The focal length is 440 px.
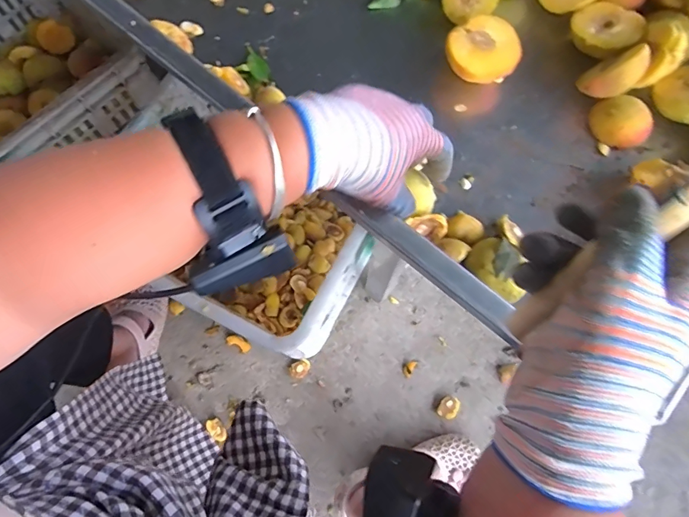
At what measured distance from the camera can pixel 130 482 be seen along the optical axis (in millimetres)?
365

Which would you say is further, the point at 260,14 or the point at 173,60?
the point at 260,14

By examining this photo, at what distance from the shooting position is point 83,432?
1.428 ft

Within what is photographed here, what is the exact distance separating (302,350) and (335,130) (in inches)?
22.68

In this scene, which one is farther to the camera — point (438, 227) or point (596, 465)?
point (438, 227)

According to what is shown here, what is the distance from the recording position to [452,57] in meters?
0.430

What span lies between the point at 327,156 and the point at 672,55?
0.373 meters

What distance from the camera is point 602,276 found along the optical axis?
0.186 m

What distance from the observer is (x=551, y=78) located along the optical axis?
0.470 metres

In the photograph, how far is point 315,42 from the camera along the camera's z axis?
1.616ft

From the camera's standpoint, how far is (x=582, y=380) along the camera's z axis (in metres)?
0.178

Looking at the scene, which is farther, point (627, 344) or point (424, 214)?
point (424, 214)

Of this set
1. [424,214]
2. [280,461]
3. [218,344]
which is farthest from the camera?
[218,344]

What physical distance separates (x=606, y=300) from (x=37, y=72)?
989mm

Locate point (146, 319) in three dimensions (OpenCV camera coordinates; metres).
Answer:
(-0.336, 0.104, 0.744)

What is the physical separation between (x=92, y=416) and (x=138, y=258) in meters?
0.313

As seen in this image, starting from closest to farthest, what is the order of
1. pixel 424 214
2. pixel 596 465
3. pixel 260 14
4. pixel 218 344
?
pixel 596 465, pixel 424 214, pixel 260 14, pixel 218 344

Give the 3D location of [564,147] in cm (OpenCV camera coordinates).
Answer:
(21.9, -11.0, 43.9)

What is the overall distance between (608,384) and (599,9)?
444 mm

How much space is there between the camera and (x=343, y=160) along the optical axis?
0.272m

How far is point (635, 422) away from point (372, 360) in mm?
629

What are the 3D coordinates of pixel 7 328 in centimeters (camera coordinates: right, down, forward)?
(-17.6, 3.7, 22.9)

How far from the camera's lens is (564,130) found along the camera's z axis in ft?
1.466
